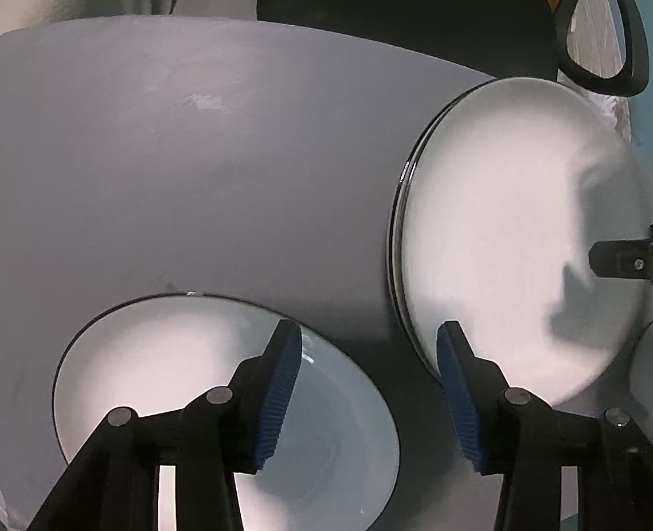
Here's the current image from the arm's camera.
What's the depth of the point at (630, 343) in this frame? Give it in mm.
222
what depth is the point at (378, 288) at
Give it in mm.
185
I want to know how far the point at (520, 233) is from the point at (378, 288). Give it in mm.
86
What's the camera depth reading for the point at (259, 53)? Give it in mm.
159
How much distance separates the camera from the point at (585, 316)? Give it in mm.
178
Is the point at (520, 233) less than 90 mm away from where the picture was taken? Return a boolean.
False
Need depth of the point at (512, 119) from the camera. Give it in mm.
158
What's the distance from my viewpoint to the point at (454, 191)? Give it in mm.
164
